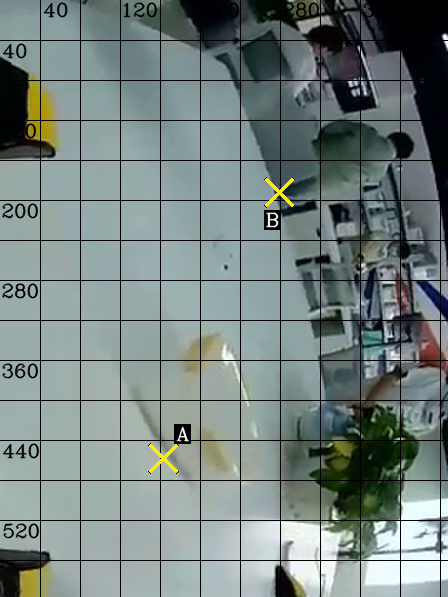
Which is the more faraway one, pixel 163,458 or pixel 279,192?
My answer is pixel 279,192.

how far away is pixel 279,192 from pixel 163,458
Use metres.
It's about 2.50 metres.

